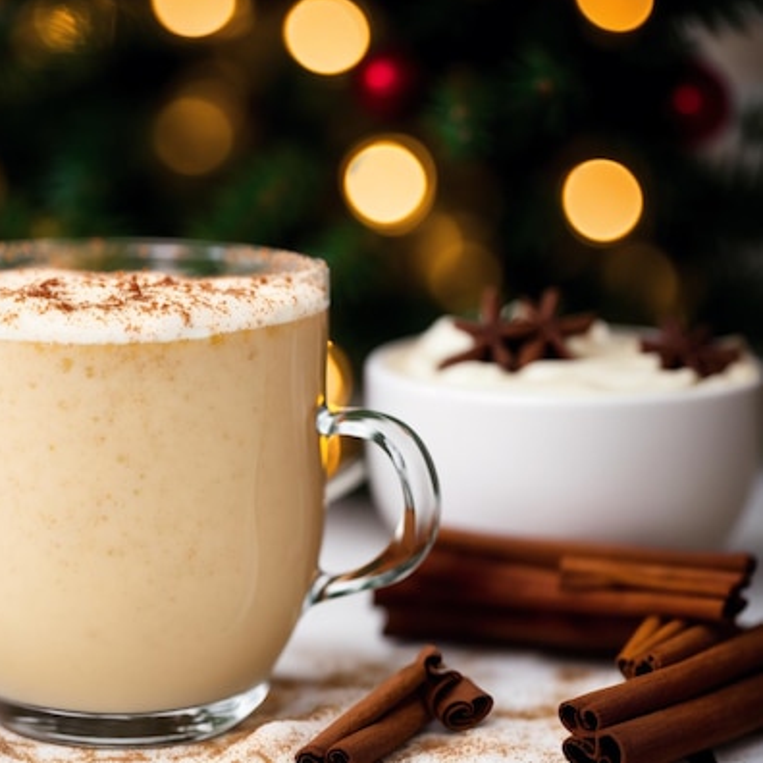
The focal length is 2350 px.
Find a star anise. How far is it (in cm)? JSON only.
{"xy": [690, 349], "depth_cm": 56.6}
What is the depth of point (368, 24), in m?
0.64
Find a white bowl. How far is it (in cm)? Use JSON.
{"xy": [577, 455], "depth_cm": 54.9}
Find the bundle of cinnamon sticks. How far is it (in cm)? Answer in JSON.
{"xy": [559, 590], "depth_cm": 52.7}
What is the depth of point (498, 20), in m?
0.64
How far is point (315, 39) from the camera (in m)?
0.64
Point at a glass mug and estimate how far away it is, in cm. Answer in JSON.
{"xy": [128, 478], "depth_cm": 46.0}
